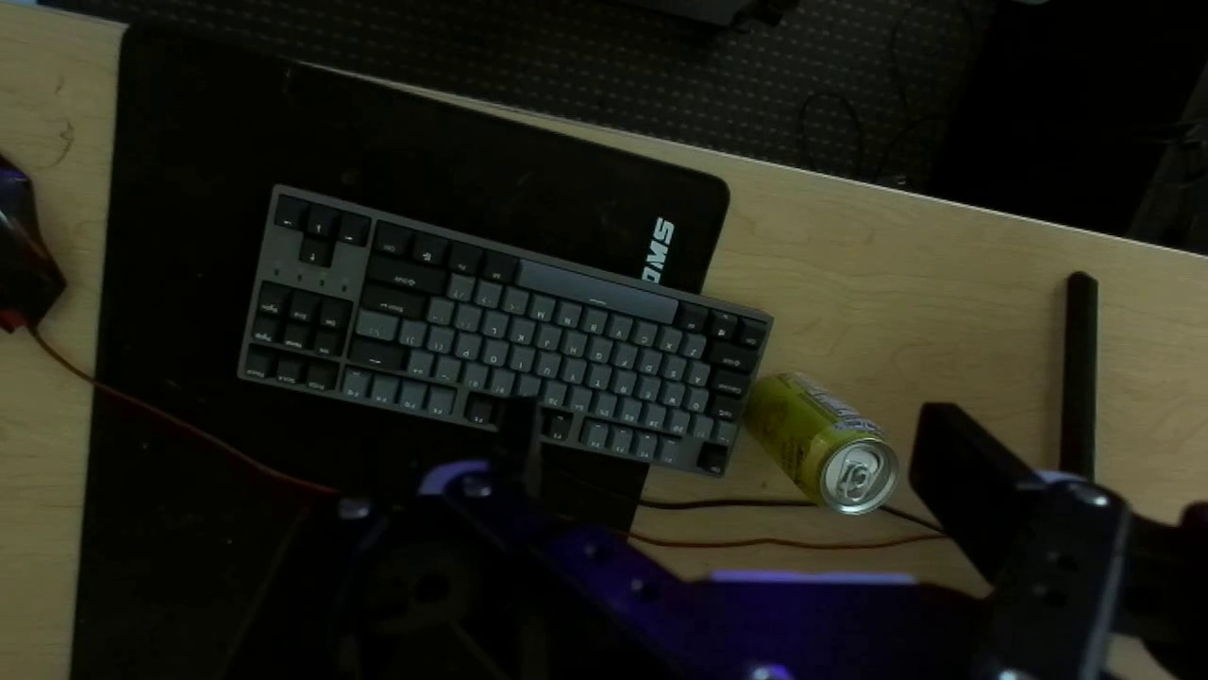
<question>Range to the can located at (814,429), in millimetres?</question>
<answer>About 464 millimetres</answer>
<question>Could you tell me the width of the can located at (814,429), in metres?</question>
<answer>About 0.064 metres</answer>
